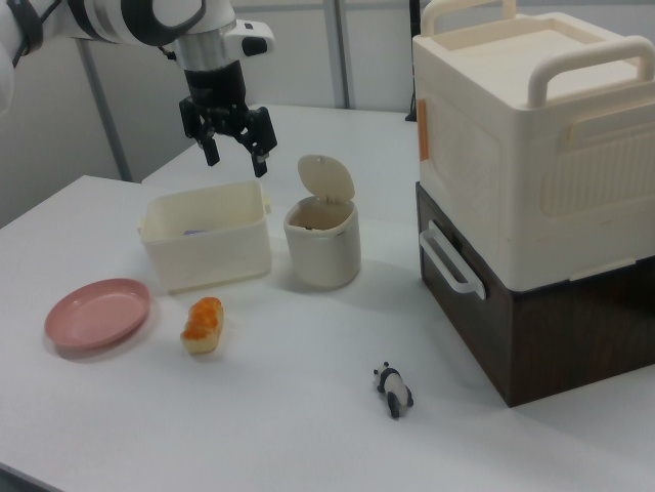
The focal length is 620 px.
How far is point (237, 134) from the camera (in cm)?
85.8
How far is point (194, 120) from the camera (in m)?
0.911
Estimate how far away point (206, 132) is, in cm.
89.1
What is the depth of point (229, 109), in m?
0.846
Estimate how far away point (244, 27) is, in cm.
80.1
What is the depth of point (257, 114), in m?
0.833
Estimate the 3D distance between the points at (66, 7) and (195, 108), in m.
0.225
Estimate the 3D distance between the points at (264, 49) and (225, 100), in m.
0.084
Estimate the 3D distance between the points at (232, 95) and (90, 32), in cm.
18.9
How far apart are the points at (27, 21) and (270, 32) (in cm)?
28.7
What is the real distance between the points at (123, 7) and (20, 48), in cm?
12.4
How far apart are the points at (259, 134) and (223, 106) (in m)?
0.060
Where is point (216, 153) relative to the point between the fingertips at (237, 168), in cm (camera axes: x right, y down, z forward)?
-3.5, -2.5, 1.7
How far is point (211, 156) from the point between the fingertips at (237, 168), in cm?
4.6
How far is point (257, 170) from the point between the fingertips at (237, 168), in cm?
5.1
